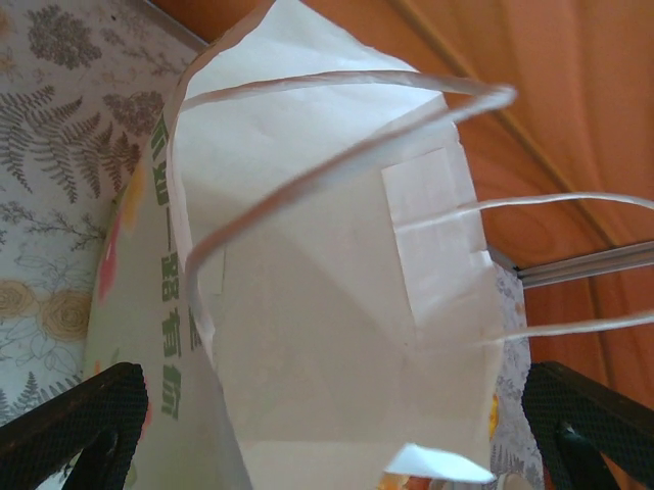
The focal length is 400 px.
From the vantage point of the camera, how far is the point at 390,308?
0.247 meters

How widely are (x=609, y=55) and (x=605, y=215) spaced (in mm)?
366

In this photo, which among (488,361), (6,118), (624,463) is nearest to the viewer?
(624,463)

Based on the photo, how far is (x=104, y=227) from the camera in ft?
1.110

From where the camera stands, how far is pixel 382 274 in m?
0.252

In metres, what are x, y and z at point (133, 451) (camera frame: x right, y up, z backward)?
(-0.045, -0.048, -0.091)

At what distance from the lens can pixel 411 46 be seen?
47.6 cm

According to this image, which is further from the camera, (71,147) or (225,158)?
(71,147)

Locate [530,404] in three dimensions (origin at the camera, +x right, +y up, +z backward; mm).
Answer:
(48, -38, -93)

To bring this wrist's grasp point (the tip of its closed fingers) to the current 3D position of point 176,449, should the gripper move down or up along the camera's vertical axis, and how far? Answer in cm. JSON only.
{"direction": "down", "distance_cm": 4.6}

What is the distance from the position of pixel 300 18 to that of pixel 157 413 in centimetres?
17.7

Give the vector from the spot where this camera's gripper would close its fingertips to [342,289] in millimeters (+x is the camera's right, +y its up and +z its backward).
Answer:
(9, 0, -191)

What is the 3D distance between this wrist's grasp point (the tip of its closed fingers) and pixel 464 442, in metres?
0.103

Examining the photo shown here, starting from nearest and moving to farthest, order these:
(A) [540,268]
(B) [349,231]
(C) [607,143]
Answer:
(B) [349,231]
(C) [607,143]
(A) [540,268]

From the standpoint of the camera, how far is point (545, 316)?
2.881 ft

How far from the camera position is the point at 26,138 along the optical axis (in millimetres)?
316

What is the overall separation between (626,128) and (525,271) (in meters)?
0.453

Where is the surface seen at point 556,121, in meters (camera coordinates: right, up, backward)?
(0.320, 0.171, -0.552)

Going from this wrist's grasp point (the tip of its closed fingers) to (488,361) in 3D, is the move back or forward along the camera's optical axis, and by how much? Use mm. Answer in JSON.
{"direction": "forward", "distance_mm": 96}

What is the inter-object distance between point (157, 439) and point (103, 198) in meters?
0.249

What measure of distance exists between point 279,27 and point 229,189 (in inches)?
6.96

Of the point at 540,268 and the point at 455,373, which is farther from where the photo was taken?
the point at 540,268

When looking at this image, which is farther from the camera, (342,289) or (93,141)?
(93,141)

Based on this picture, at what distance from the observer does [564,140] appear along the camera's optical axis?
58.1 centimetres

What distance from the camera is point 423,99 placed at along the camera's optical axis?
0.743 ft

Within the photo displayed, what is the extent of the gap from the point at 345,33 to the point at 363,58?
0.017 metres

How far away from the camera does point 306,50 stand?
185 mm
